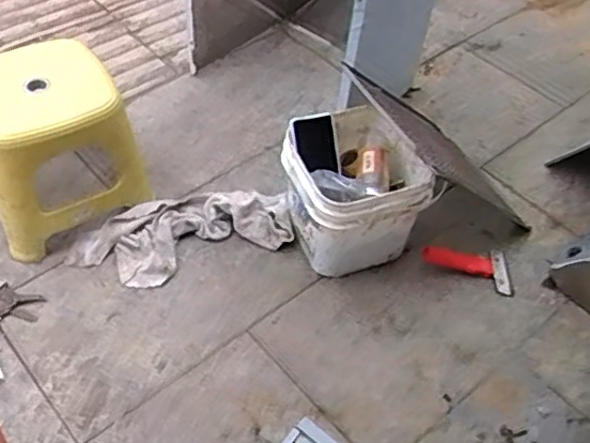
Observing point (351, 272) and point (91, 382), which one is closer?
point (91, 382)

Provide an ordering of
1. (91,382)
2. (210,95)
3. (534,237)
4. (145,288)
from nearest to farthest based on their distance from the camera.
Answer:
(91,382)
(145,288)
(534,237)
(210,95)

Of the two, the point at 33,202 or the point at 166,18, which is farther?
the point at 166,18

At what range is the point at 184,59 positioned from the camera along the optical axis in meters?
1.443

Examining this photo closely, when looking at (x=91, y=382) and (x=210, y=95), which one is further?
(x=210, y=95)

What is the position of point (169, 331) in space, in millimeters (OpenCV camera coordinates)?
(-200, 174, 1051)

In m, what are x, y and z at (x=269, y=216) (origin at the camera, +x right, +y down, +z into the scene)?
(-0.044, -0.008, 1.154)

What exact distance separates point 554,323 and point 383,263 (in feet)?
1.015

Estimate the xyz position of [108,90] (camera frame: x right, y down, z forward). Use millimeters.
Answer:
(-295, -207, 1044)

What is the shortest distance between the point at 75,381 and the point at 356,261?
1.579ft

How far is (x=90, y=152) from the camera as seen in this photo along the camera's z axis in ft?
4.100

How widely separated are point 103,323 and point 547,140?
1015mm

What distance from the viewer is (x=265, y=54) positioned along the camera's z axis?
4.984 feet

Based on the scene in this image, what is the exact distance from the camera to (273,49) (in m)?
1.520

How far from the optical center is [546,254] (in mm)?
1238

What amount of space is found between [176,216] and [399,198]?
1.290ft

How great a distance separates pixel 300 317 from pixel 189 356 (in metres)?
0.190

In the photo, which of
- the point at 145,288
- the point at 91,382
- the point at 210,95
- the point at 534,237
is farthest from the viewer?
the point at 210,95

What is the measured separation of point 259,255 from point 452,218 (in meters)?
0.381

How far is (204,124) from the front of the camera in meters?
1.371

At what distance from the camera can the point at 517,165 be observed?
1430 mm

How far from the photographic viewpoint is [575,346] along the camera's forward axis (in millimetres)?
1122

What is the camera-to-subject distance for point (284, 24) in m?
1.614
